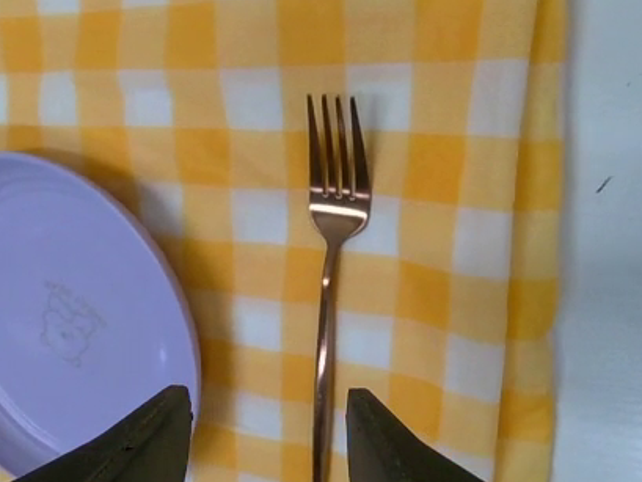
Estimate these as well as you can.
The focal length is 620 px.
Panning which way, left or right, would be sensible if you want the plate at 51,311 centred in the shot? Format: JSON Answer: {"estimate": "left"}
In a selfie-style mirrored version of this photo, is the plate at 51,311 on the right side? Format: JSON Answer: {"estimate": "yes"}
